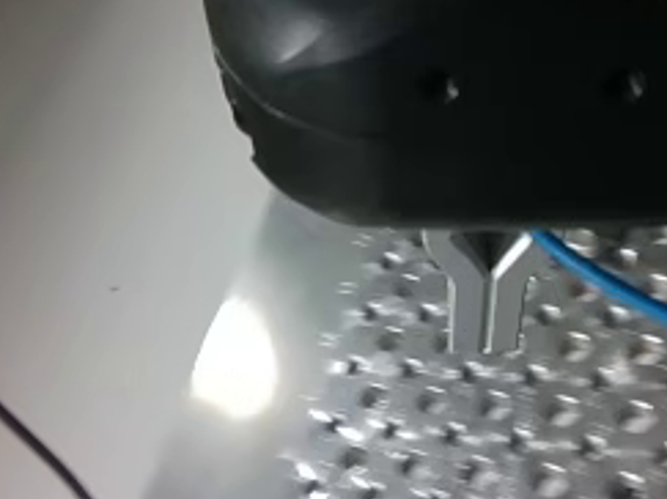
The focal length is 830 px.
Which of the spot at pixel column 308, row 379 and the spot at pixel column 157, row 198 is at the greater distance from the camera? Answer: the spot at pixel column 157, row 198
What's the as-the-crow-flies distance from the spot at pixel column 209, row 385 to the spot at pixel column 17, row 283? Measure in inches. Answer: 52.7 inches
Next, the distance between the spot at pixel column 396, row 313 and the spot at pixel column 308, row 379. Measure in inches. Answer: 1.4 inches
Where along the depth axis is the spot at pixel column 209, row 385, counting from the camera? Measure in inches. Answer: 11.3 inches
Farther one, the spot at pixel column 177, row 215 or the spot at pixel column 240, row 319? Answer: the spot at pixel column 177, row 215
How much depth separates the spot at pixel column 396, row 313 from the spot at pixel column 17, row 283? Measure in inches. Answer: 49.7 inches
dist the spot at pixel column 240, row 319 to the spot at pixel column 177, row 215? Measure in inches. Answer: 46.5 inches
